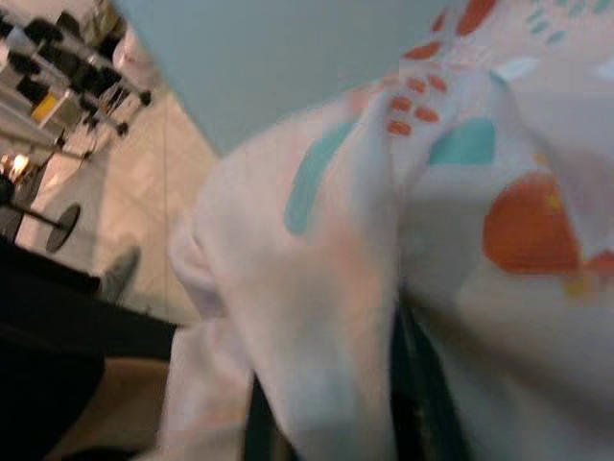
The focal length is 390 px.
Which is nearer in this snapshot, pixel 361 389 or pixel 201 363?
pixel 361 389

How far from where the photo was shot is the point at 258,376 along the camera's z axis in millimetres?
61

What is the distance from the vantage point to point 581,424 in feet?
0.259

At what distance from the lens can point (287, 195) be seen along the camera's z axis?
0.086m

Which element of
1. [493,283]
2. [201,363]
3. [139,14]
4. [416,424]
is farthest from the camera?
[139,14]

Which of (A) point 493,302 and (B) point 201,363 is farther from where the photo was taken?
(B) point 201,363

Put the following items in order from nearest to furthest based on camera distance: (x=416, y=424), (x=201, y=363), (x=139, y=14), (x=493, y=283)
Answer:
(x=416, y=424) < (x=493, y=283) < (x=201, y=363) < (x=139, y=14)

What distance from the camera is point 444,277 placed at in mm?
84

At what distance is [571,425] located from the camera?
0.079m

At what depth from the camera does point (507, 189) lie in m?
0.089

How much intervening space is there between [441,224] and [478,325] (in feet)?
0.074

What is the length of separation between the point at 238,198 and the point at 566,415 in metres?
0.083

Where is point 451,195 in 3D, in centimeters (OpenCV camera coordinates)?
(3.1, -0.7, 8.9)

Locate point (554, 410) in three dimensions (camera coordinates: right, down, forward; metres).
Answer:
(0.049, 0.037, 0.079)

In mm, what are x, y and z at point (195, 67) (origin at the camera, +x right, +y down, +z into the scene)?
(-97, -133, 323)

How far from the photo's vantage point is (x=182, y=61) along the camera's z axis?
321 millimetres

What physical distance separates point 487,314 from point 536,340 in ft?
0.033

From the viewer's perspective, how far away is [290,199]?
8.5 centimetres

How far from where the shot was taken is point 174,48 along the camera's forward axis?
0.316 meters

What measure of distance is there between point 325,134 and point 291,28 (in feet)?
0.850

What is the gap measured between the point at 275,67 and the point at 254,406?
0.312 m

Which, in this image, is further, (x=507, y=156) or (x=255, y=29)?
(x=255, y=29)
